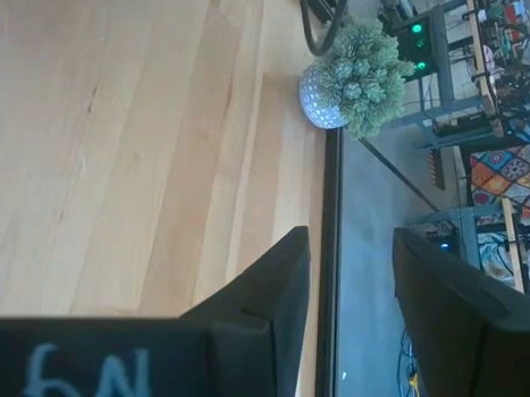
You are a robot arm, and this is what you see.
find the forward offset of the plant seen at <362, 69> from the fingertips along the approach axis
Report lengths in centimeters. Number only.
36.8
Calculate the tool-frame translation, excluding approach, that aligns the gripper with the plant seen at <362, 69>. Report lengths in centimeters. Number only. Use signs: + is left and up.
[-4.6, 3.7]
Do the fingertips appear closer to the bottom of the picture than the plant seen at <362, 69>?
yes
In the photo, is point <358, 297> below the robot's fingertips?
yes
